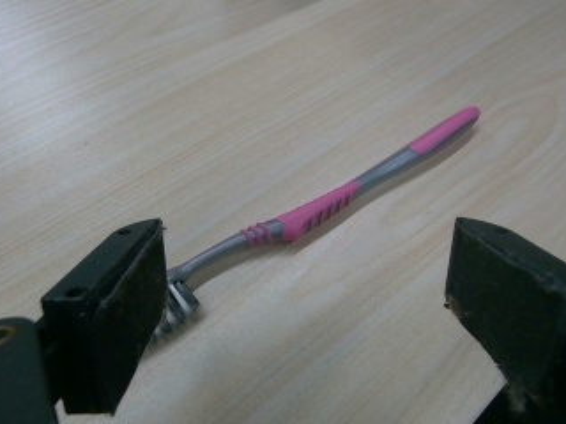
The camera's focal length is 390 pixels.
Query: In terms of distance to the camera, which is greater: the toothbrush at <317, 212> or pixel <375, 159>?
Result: pixel <375, 159>
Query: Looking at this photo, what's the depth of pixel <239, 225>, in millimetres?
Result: 157
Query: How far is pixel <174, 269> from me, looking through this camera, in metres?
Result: 0.14
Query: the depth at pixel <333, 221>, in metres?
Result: 0.16
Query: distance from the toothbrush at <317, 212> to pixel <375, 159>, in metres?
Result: 0.05
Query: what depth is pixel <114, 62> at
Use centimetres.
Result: 21
